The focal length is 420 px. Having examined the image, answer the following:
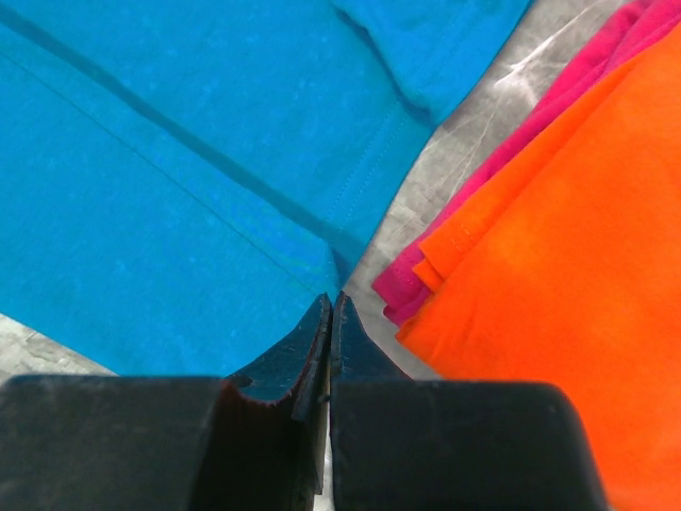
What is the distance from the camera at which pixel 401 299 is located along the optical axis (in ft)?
0.566

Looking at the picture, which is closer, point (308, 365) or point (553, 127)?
point (308, 365)

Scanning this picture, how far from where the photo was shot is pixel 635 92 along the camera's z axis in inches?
5.51

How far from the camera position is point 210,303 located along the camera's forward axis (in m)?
0.172

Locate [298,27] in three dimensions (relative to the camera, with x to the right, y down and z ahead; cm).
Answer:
(-2.0, -8.8, 16.2)

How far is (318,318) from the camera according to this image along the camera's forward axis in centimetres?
11.7

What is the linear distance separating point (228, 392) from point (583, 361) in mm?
152

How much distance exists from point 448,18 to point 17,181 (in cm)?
17.6

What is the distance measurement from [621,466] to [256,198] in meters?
0.173

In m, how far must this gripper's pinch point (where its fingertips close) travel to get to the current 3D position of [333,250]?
0.033

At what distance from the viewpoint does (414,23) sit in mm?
158

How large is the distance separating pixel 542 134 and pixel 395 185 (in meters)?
0.059

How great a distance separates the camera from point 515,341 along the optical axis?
0.151 meters

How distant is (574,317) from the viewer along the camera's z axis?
5.88 inches

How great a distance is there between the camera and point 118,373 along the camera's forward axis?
171mm

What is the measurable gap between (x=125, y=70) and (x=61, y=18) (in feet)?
0.088

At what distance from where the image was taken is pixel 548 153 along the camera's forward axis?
0.499 ft

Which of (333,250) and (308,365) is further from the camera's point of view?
(333,250)

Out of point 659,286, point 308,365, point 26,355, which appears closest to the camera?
point 308,365

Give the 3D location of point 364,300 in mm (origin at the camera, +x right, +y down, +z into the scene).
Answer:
(7, 21, 186)

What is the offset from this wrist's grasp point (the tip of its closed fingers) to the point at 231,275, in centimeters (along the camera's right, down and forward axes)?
(-4.3, -1.0, 2.3)

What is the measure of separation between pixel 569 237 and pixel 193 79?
0.152m

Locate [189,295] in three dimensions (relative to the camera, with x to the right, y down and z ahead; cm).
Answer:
(-6.5, 1.7, 17.0)

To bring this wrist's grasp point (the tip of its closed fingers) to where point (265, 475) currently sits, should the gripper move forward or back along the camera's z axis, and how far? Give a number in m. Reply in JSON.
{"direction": "back", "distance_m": 0.099}

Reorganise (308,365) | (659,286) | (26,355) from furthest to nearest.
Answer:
(26,355) > (659,286) > (308,365)

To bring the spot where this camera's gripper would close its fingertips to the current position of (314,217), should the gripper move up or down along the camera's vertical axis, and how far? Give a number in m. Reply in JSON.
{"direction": "up", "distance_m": 0.033}
